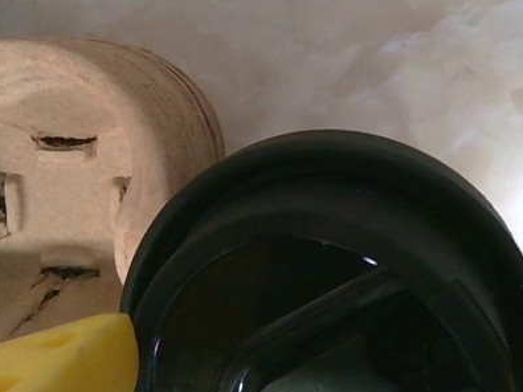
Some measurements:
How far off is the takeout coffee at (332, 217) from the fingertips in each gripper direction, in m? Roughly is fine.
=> 0.00 m to the left, 0.02 m up, 0.00 m forward.
